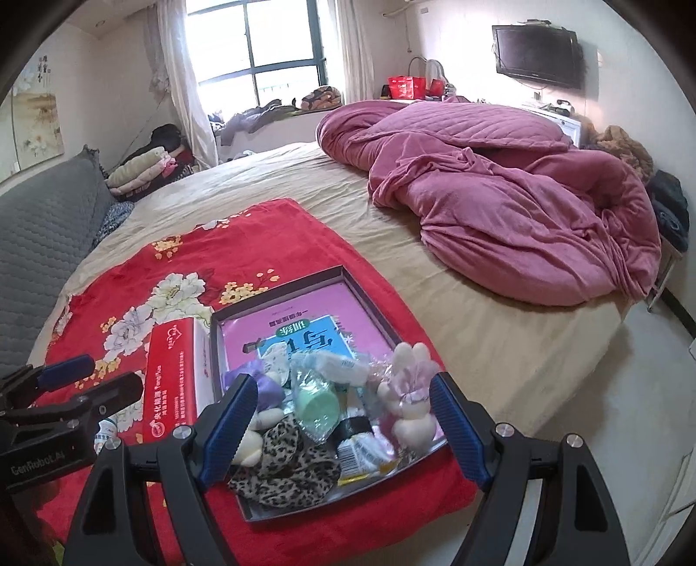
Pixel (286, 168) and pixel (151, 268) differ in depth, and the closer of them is pixel (151, 268).
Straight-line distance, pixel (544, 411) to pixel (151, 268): 87 cm.
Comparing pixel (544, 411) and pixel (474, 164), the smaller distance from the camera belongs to pixel (544, 411).
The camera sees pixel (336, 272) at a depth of 43 cm.
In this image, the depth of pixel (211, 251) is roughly 58 cm.
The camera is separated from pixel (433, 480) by 22 cm.
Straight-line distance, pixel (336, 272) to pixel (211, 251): 36 cm.
